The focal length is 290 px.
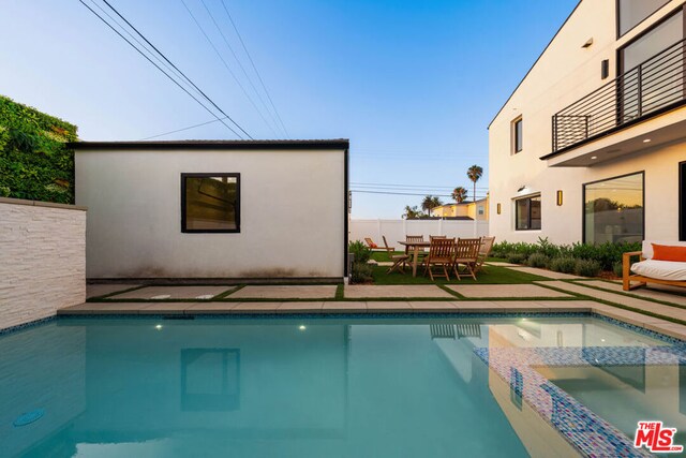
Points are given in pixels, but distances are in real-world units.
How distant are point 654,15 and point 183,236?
12.4 meters

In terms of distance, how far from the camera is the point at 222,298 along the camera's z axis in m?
5.23

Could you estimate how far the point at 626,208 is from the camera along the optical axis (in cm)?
781

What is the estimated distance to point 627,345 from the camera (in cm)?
349

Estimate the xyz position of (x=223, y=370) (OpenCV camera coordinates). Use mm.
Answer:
(-1263, 1495, 3088)

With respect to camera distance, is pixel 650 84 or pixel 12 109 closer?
pixel 12 109

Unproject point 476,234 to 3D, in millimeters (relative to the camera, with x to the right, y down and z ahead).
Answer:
(7878, 316, 17250)

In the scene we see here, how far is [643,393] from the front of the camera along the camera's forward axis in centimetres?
252

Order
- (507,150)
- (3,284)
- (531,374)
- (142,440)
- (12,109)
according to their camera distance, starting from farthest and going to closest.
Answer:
1. (507,150)
2. (12,109)
3. (3,284)
4. (531,374)
5. (142,440)

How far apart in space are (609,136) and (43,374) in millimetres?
10789

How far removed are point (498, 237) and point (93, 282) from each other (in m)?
15.0

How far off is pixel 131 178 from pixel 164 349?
5.01 m

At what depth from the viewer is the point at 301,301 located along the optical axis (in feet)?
16.5

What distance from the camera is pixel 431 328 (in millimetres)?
4203

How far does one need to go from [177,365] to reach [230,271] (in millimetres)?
3721

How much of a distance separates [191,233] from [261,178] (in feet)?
6.77

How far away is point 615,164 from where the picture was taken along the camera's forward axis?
8078 millimetres

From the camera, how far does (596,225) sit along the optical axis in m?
8.78

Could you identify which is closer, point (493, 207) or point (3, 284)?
point (3, 284)

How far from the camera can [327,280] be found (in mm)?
6754

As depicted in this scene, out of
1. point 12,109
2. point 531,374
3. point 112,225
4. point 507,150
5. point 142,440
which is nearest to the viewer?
point 142,440

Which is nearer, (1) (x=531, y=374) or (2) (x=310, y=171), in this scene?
(1) (x=531, y=374)

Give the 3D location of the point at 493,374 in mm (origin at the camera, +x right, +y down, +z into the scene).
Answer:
(1476, 1428, 2863)
